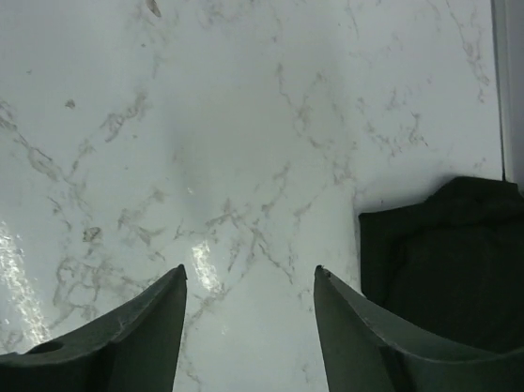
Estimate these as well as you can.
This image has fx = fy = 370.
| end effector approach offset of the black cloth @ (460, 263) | 92 millimeters |
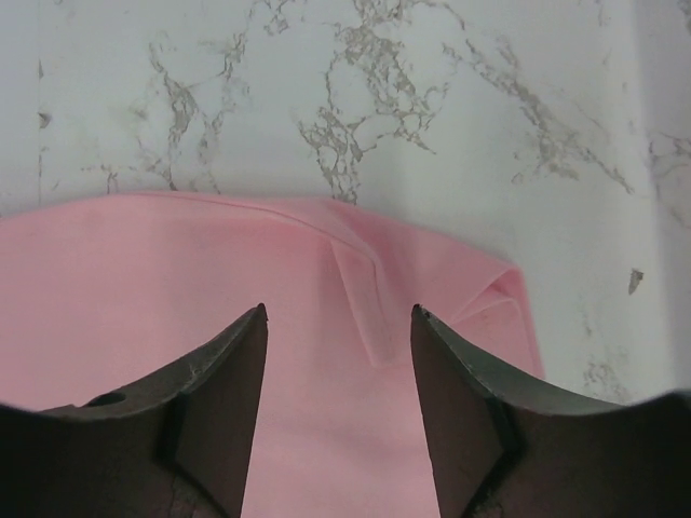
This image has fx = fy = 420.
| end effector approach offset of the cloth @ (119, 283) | 45 millimeters |
